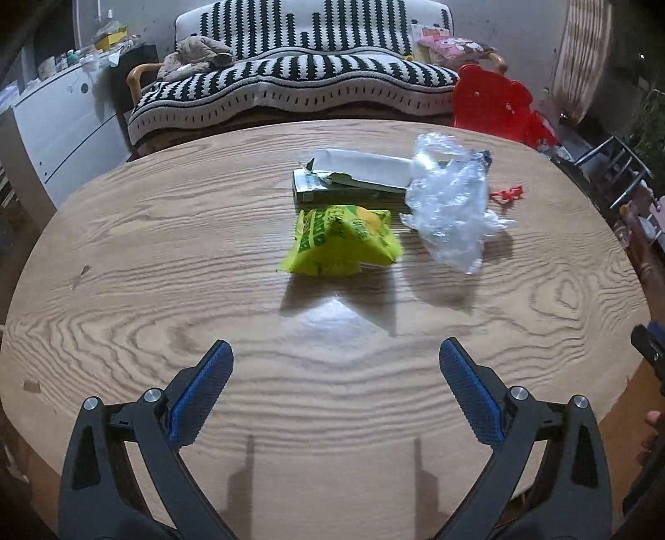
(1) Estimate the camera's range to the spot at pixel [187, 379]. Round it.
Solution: 8cm
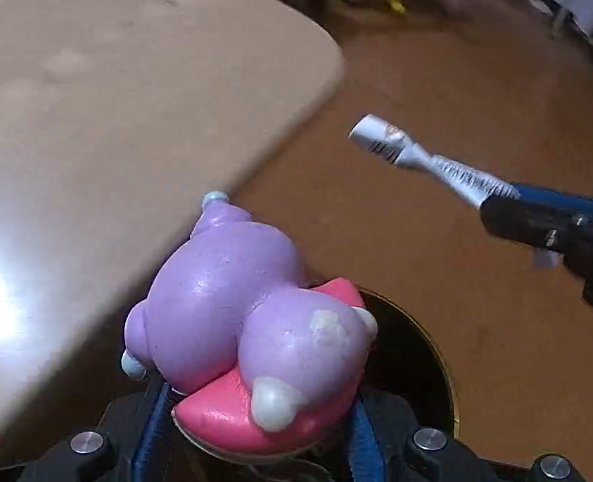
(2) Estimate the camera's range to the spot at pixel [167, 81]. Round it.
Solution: 23cm
